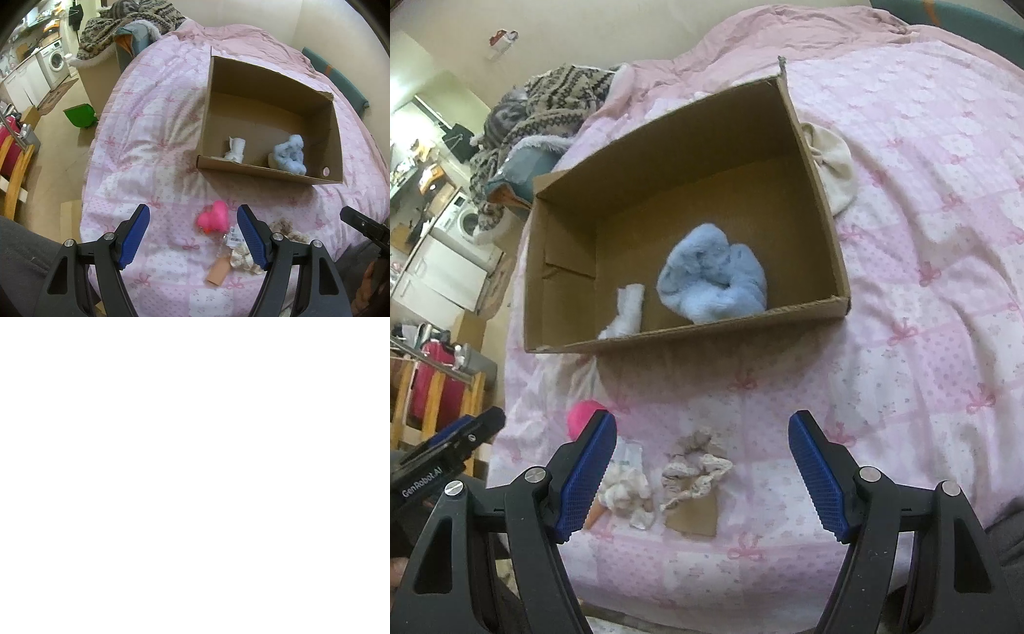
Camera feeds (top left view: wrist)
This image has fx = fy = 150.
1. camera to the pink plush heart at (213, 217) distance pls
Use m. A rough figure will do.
approx. 0.19 metres
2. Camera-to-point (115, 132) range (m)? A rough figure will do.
approx. 0.29 metres
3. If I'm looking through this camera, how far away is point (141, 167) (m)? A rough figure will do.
approx. 0.25 metres
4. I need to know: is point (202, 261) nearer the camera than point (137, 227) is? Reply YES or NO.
NO
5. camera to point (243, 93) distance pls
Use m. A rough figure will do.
approx. 0.29 metres
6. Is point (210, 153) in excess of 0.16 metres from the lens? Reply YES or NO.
YES
